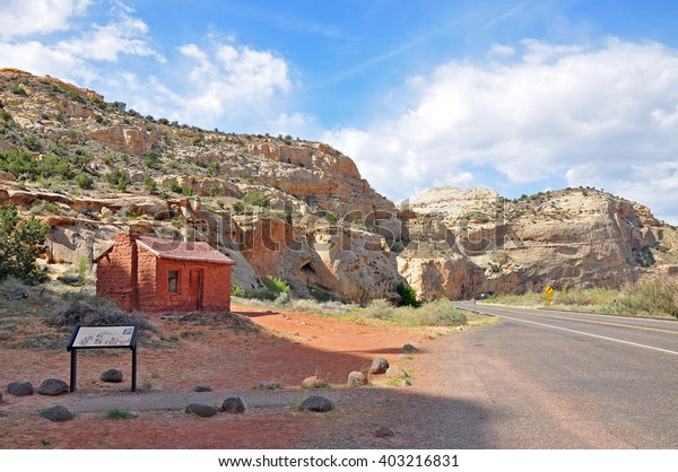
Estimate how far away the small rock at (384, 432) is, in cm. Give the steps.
Opposite edges: (373, 432), (394, 432)
Physical size ~ 23.8 cm
Size in the image = 394 - 373 = 21 px
Focal length ~ 560 px
Depth = focal length * physical size / size in the image = 560 * 23.8 / 21 = 634.7 cm
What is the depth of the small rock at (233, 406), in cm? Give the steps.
Opposite edges: (221, 406), (246, 406)
Physical size ~ 35.3 cm
Size in the image = 246 - 221 = 25 px
Depth = focal length * physical size / size in the image = 560 * 35.3 / 25 = 790.7 cm
